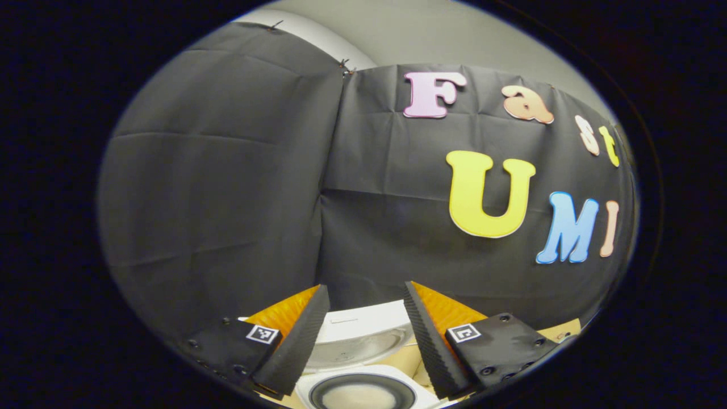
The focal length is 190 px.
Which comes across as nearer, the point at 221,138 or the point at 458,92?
the point at 221,138

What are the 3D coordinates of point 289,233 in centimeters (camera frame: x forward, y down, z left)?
(68.6, 12.5, 30.1)

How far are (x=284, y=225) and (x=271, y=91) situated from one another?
63.6 cm

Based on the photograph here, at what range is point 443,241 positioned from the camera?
561 millimetres

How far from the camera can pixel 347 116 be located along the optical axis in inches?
30.83

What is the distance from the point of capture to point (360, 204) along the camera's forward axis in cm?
70.1

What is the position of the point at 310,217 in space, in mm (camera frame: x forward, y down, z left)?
(777, 53, 238)

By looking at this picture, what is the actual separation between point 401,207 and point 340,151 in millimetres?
403

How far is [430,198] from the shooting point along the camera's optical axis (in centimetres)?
59.1

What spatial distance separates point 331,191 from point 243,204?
37.0 centimetres

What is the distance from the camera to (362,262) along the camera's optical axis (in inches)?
26.85

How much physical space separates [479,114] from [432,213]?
1.626 ft

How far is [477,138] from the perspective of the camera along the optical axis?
526mm

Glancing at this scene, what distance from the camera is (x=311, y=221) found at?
779 mm

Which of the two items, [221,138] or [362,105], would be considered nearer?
[221,138]

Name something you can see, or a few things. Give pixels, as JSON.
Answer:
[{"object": "white raised lid", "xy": [363, 340]}, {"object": "open rice cooker", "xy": [363, 391]}]

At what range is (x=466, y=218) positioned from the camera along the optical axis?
526 millimetres

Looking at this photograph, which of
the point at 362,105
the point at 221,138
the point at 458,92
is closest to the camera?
the point at 221,138
